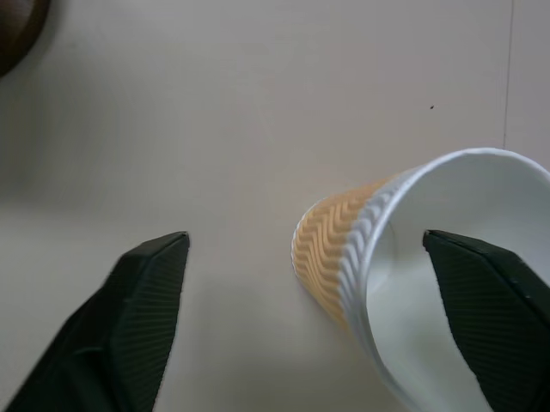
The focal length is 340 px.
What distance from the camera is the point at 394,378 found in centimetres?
9.1

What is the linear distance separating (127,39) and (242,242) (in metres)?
0.10

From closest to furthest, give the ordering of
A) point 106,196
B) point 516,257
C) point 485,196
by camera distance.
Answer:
point 516,257 < point 485,196 < point 106,196

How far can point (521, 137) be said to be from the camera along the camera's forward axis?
0.21 meters

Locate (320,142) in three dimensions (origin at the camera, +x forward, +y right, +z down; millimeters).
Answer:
(171, 25, -33)

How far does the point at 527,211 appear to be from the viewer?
10.2cm

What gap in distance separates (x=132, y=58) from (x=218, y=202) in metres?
0.07

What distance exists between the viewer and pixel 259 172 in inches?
6.41

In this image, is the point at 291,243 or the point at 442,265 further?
the point at 291,243

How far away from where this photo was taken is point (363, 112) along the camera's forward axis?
17.7 cm

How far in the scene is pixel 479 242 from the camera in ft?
0.27

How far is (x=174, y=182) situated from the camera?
0.498ft

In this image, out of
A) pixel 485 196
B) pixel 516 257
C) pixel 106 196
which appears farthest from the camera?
pixel 106 196

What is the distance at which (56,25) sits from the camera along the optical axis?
13.7cm

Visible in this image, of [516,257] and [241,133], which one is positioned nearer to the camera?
[516,257]

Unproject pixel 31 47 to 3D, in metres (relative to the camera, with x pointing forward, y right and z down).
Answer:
(0.135, -0.096, -0.064)

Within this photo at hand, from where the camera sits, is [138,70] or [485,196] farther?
[138,70]

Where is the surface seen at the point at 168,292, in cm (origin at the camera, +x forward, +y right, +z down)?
(8.3, -2.5, 2.0)

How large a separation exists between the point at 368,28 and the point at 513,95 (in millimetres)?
104

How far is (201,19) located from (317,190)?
3.77 inches

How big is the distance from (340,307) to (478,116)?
0.533ft

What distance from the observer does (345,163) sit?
6.88 inches

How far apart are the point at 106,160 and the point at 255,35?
89 millimetres
